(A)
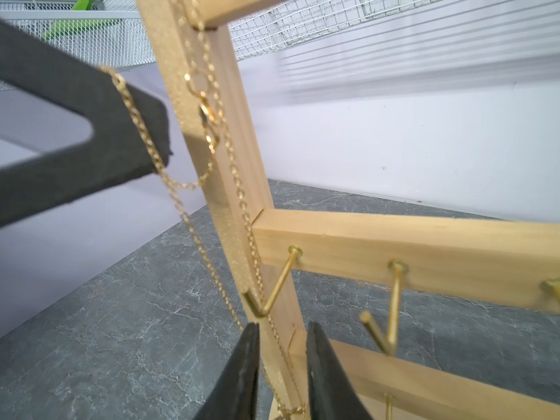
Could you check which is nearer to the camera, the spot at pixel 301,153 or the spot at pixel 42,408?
The spot at pixel 42,408 is closer.
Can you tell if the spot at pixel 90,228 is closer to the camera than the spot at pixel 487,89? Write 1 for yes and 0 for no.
0
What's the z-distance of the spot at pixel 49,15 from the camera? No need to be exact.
About 26cm from the camera.
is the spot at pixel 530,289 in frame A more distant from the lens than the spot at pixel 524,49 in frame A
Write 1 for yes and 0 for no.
0
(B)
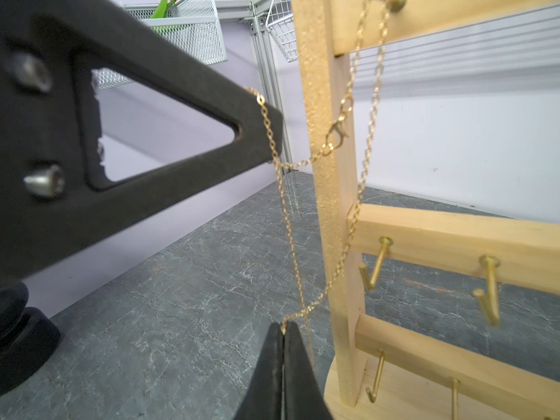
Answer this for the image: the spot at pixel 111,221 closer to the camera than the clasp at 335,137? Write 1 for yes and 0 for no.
1
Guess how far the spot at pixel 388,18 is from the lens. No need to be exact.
About 8cm from the camera.
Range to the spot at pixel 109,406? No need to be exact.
About 26cm.
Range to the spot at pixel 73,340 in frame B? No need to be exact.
35cm.
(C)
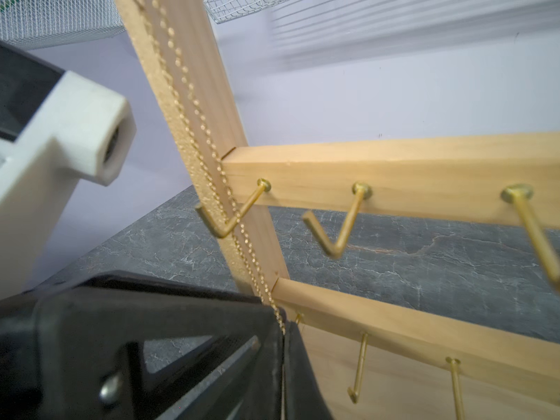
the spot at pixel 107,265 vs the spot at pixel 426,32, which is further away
It's the spot at pixel 107,265.
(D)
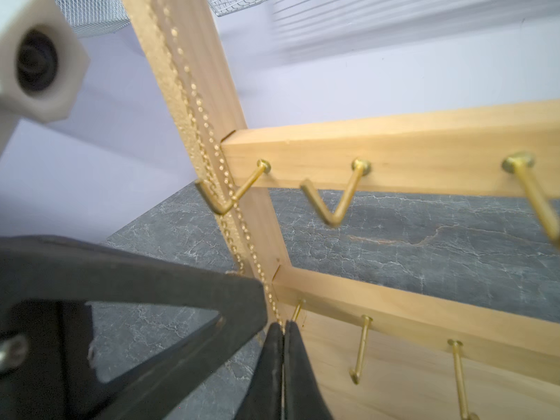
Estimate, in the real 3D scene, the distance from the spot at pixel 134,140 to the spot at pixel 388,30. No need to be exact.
Looks like 50cm.
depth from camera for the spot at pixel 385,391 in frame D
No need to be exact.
Around 16cm.
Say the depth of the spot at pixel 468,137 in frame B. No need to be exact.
It's roughly 37cm from the lens.
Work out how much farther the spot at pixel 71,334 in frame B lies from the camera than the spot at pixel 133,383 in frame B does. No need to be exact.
8cm behind.
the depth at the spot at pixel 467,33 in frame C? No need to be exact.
Close to 29cm.
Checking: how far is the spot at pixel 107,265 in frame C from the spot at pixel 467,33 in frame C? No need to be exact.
Close to 60cm.
